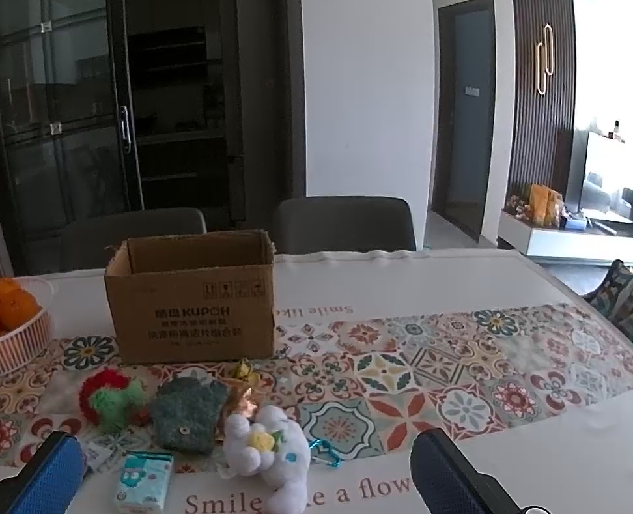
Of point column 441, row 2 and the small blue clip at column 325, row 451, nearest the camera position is the small blue clip at column 325, row 451.
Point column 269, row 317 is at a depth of 1.8 feet.
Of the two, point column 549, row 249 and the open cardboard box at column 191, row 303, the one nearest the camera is the open cardboard box at column 191, row 303.
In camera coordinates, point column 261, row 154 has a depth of 6.1 feet.
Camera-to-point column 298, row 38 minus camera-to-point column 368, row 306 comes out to 2.4 feet.
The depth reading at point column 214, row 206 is 11.6 feet.
